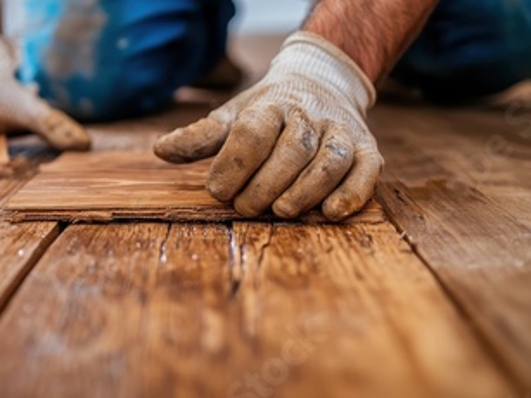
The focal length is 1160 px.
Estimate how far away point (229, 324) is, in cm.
61.6
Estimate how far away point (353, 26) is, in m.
0.839
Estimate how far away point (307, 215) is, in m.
0.766
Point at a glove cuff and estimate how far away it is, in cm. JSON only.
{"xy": [327, 66], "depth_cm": 82.7}
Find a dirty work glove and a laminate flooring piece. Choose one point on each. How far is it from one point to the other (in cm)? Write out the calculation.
Dirty work glove: at (289, 137), depth ≈ 75.0 cm
Laminate flooring piece: at (130, 192), depth ≈ 80.8 cm
Offset in the image plane ≈ 11.1 cm
Depth offset = 80.8 − 75.0 = 5.8 cm
Distance = √(offset in the image plane² + depth offset²) = √(11.1² + 5.8²) = 12.5 cm
